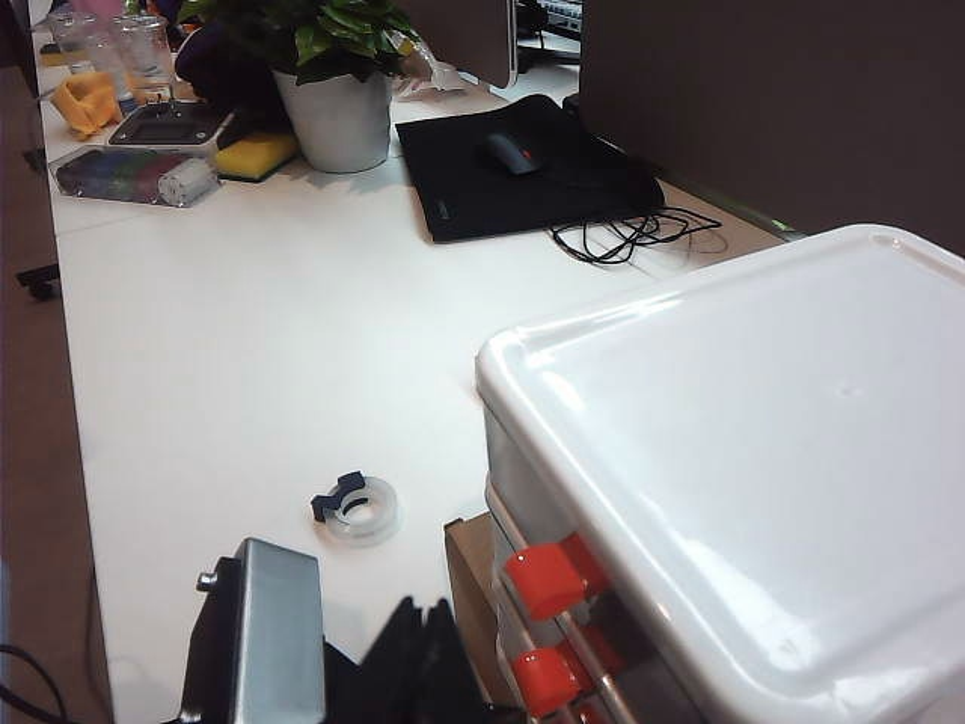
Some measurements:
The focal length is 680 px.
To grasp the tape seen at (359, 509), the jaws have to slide left.
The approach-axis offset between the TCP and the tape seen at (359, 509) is 29 cm.
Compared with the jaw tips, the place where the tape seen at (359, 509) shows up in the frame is higher.
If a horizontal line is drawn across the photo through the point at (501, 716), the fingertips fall above it.
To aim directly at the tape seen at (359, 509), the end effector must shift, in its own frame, down.
